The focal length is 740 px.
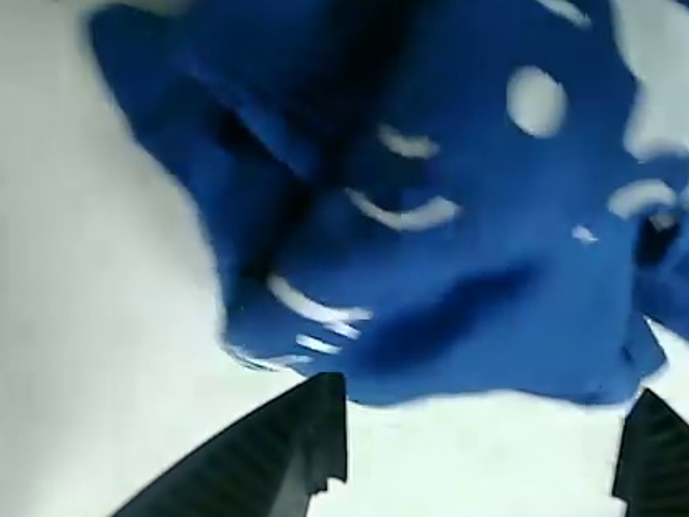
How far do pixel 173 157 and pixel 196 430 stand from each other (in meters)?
0.087

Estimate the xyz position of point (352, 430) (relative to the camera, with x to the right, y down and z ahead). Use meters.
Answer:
(0.003, 0.054, 0.232)

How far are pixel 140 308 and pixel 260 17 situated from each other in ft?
0.289

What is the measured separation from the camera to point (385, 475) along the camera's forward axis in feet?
0.780

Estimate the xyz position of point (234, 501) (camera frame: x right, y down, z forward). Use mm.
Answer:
(-15, 33, 100)

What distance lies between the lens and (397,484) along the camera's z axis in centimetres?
23.9

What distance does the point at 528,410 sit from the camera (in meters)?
0.231

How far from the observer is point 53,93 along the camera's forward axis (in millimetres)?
196

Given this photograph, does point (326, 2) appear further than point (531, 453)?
No

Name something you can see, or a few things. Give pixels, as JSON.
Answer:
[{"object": "bunched blue shirt", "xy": [507, 162]}]

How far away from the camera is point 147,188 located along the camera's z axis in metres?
0.205

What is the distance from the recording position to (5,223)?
20.7cm

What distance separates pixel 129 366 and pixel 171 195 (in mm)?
54

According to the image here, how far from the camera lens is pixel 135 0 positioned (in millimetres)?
189

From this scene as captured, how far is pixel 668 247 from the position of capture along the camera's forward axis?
0.645ft

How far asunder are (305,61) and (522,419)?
0.128 metres

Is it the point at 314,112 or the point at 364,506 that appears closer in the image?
the point at 314,112
